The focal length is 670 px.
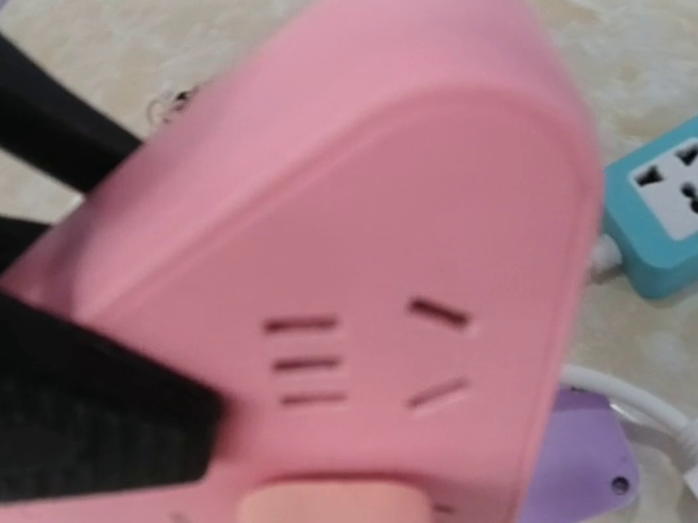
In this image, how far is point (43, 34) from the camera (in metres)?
0.472

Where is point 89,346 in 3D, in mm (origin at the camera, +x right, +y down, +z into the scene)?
(-27, 9, 65)

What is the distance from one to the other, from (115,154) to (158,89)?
1.101ft

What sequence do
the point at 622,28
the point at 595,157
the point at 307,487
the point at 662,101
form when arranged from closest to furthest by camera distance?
the point at 595,157 < the point at 307,487 < the point at 662,101 < the point at 622,28

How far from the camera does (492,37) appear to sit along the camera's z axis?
0.171 ft

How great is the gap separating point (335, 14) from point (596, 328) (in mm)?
225

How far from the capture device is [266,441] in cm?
8.0

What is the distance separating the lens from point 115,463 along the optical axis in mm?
71

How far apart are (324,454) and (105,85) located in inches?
15.63

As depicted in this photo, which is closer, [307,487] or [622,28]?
[307,487]

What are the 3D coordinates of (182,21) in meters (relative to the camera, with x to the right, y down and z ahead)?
(-0.110, -0.159, 0.417)

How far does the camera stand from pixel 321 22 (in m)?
0.062

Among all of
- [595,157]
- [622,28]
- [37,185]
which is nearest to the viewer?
[595,157]

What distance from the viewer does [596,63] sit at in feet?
0.995

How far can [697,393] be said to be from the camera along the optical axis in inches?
9.22

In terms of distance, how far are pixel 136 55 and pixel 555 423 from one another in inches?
13.74

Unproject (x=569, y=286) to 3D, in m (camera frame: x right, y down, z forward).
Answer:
(0.022, 0.002, 0.064)

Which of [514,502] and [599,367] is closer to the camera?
[514,502]

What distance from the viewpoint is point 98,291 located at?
64 millimetres

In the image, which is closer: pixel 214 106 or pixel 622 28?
pixel 214 106

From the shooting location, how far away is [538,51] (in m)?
0.055
